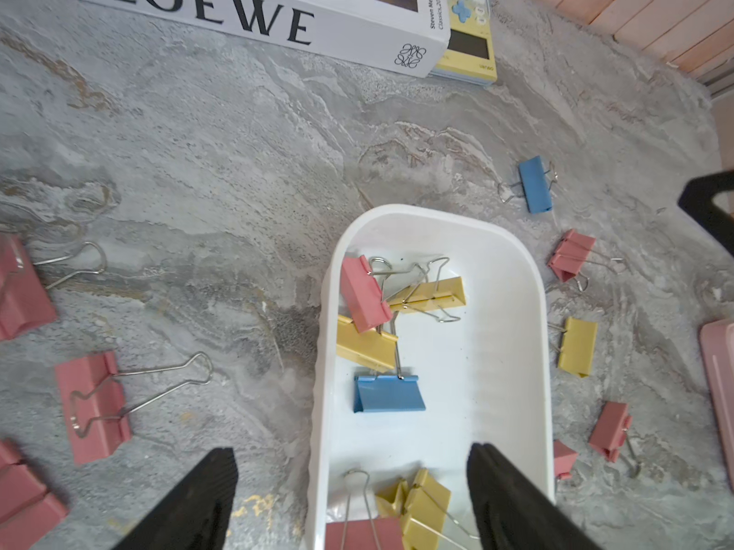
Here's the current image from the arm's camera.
[request] With equal real widths, which would appear narrower in the image: the yellow clip near column 581, row 331 or the pink clip near column 0, row 499?
[reply] the yellow clip
[request] Would a small rightward shift of the gripper, as seen by the wrist camera, take it away from or toward the pink clip near column 0, row 499?
[reply] away from
[request] From the camera's view, if a tape measure were pulled out from the pink clip near column 0, row 499 to reach the gripper, which way would it extend, left or right?
[reply] right
[request] Which of the pink clip near column 0, row 499 or the yellow clip near column 581, row 331 could a straight wire from the camera reach only using the longer length?
[reply] the yellow clip
[request] Which way must the camera pan, left or right, for the yellow clip near column 581, row 331 to leave the frame without ever passing the middle?
[reply] left
